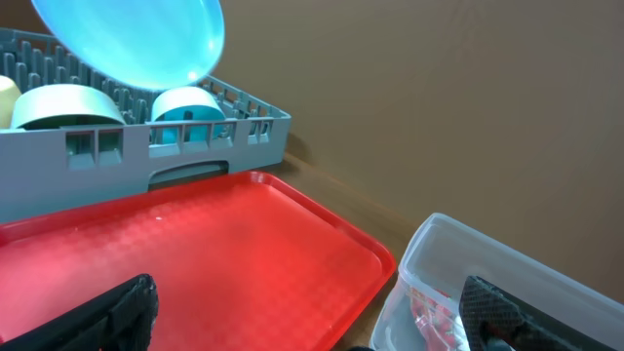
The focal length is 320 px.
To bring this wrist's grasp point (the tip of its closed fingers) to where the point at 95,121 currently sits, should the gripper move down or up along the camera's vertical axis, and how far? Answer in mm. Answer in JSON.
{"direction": "up", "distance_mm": 95}

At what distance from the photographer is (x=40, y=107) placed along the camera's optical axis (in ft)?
1.066

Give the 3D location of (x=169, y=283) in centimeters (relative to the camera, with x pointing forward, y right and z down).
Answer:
(31.6, -14.1, 11.0)

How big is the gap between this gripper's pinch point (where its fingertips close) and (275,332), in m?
0.240

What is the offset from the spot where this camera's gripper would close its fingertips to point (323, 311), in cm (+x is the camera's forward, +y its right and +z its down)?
(24.8, 1.5, 11.4)

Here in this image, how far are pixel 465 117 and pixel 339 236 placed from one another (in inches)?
11.73

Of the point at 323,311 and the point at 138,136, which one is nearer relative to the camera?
the point at 323,311

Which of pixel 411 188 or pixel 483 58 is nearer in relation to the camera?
pixel 483 58

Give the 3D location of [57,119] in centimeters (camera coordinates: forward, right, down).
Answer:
(32.6, -26.3, -5.7)

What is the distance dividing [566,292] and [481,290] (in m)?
0.386

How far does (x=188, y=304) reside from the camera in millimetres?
301

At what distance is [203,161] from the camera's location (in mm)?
503

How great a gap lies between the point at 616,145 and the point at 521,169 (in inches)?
4.60

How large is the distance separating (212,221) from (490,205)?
1.511 feet

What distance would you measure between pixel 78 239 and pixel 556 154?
2.130 feet

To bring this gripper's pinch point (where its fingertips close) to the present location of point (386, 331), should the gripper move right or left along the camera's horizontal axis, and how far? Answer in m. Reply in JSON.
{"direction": "right", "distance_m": 0.083}

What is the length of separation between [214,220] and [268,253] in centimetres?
8.9

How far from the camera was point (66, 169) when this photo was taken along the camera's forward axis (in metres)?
0.347

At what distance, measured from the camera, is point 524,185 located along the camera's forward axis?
512 mm

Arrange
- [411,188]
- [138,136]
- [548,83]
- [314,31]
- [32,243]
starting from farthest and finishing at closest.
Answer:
[314,31], [411,188], [548,83], [138,136], [32,243]

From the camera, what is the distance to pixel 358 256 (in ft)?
1.488

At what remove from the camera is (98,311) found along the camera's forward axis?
70mm

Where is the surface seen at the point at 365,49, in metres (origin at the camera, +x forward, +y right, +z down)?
(0.609, 0.108, -0.241)

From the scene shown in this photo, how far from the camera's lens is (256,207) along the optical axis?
1.613 ft

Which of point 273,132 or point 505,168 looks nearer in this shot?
point 505,168

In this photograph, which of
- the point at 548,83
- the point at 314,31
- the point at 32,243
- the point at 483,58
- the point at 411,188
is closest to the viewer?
the point at 32,243

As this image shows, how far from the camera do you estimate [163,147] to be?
0.442m
